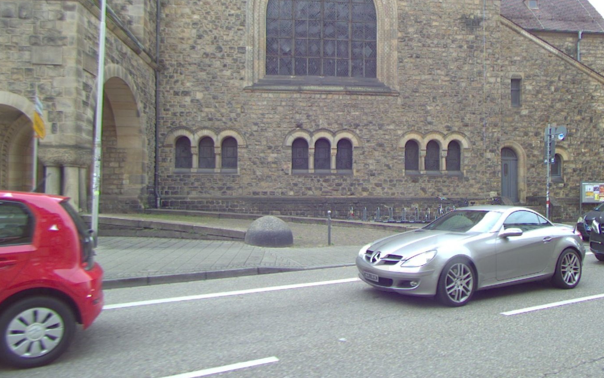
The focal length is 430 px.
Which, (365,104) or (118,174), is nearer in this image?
(118,174)

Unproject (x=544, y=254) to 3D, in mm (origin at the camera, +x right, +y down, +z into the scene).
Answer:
(3749, 970, 6489)

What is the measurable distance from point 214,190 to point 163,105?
4.30m

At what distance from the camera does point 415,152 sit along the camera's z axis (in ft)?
67.7

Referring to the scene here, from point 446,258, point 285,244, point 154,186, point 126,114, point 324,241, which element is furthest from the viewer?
point 154,186

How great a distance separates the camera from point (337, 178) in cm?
2009

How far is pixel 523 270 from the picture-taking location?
251 inches

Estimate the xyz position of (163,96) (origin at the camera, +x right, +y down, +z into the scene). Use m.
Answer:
(-6.14, -3.95, 19.88)

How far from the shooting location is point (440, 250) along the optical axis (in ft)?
18.5

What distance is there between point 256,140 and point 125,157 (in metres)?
5.45

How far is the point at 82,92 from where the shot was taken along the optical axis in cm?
1333

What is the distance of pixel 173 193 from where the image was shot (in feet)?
65.0

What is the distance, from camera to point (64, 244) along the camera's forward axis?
401cm

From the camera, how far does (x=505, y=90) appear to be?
2137 cm

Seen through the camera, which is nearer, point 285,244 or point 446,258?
point 446,258

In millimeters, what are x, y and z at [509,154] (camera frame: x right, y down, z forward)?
(10693, -1686, 21638)

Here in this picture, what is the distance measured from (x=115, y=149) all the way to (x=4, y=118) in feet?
14.3

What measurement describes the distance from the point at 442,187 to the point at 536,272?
14077 mm

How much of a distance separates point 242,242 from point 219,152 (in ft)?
33.5

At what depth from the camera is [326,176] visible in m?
20.1

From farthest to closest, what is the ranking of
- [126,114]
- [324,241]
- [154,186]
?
[154,186] > [126,114] > [324,241]

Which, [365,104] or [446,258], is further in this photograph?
[365,104]

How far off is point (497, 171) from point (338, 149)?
7713mm
